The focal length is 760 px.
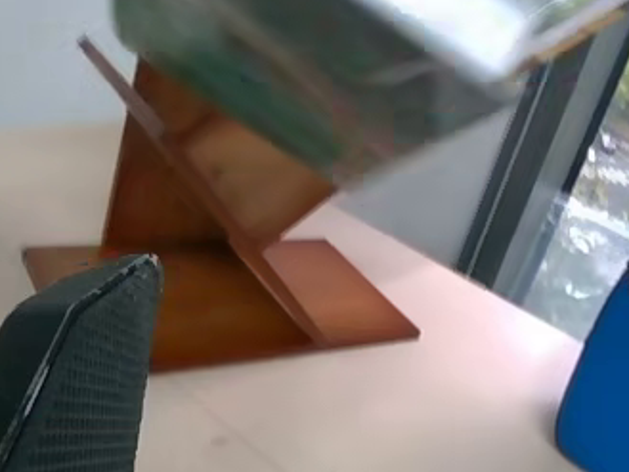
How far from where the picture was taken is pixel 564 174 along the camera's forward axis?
3.095ft

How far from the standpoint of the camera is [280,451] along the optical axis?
461mm

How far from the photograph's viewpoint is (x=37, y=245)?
23.01 inches

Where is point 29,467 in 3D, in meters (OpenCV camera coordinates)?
(-0.024, 0.020, 0.065)

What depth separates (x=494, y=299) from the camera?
76.9cm

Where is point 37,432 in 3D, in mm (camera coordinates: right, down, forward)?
(-24, 17, 67)

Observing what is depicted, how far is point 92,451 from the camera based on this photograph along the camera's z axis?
0.247 feet

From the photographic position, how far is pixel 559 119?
0.920m

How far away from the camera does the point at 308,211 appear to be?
51.0 cm

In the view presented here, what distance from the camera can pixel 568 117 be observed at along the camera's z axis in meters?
0.926

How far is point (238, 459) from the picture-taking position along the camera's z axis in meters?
0.444

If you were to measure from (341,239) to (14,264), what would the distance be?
0.342 m

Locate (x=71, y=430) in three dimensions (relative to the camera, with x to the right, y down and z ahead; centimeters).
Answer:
(-2.3, 1.8, 7.2)
